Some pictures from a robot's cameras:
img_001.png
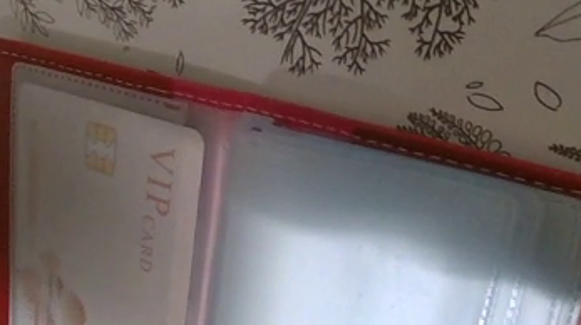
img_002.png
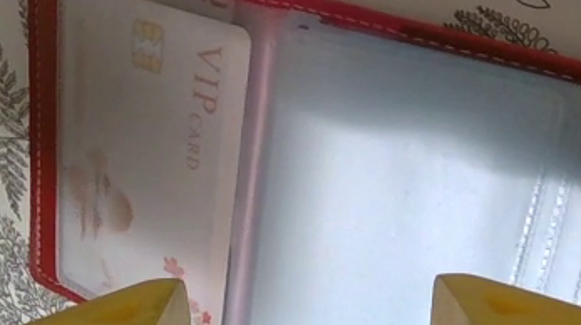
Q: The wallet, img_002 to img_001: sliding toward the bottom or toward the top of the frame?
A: toward the bottom
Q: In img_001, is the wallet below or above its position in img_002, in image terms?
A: below
